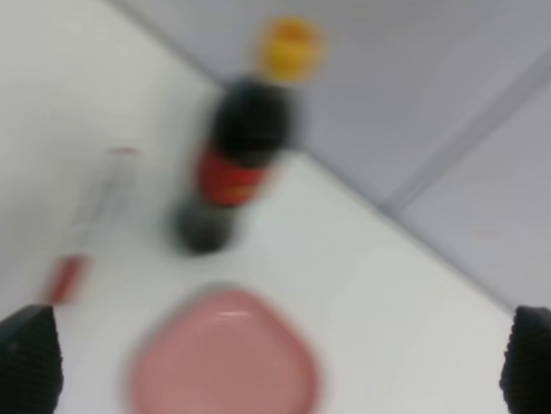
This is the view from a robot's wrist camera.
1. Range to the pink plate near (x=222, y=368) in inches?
16.7 inches from the camera.
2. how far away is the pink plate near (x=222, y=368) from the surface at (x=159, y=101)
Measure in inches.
Around 10.3 inches, point to point.
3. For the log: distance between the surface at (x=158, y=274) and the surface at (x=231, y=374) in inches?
It comes to 3.9 inches.
